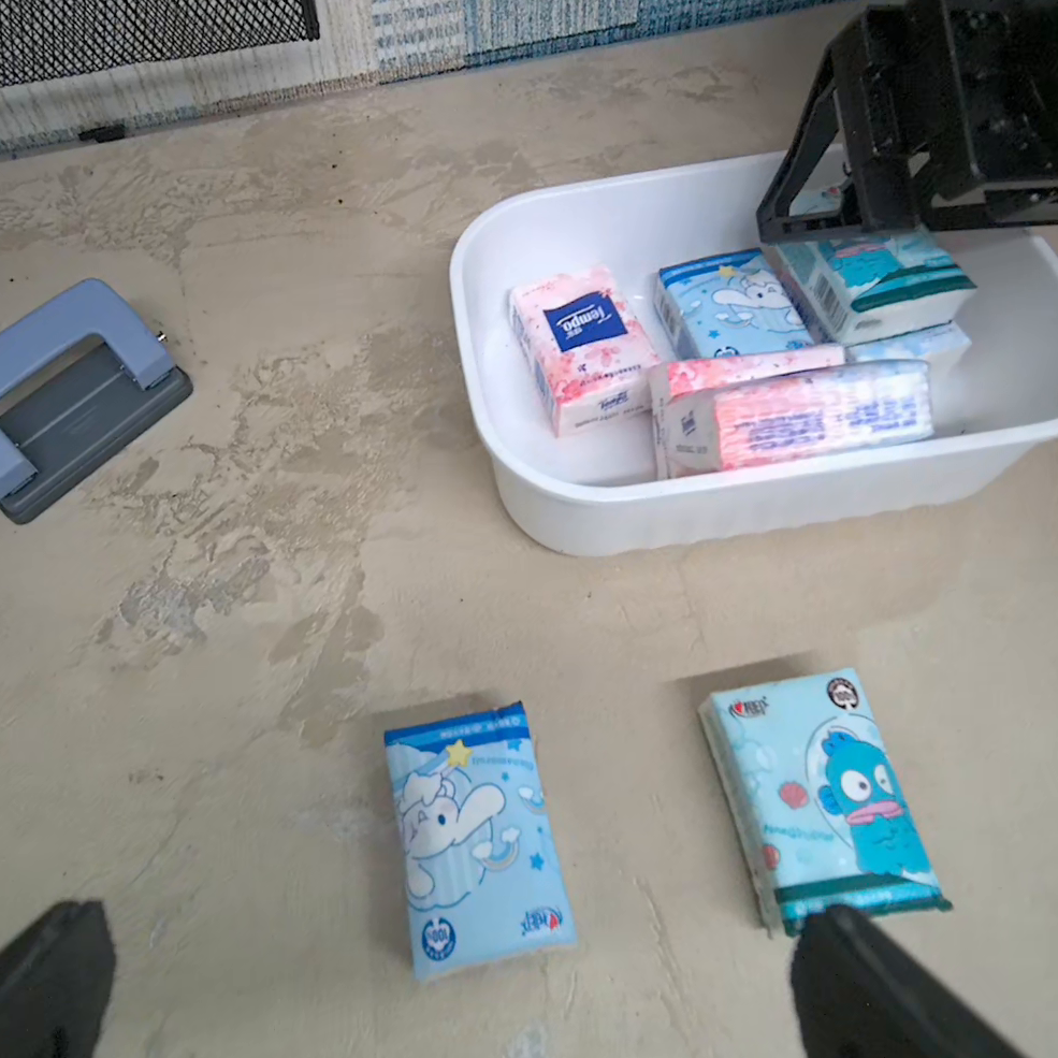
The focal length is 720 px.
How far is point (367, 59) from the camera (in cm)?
51.7
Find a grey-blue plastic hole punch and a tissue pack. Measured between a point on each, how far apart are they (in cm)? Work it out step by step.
Grey-blue plastic hole punch: pixel (35, 447), depth ≈ 34.5 cm
Tissue pack: pixel (816, 796), depth ≈ 23.1 cm
Difference across the image ≈ 33.6 cm
Depth difference = 34.5 - 23.1 = 11.4 cm
Straight-line distance = sqrt(difference across the image^2 + depth difference^2) = sqrt(33.6^2 + 11.4^2) = 35.5 cm
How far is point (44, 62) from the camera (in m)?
0.393
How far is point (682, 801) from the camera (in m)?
0.260
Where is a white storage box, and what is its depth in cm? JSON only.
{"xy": [1031, 383], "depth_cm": 29.0}
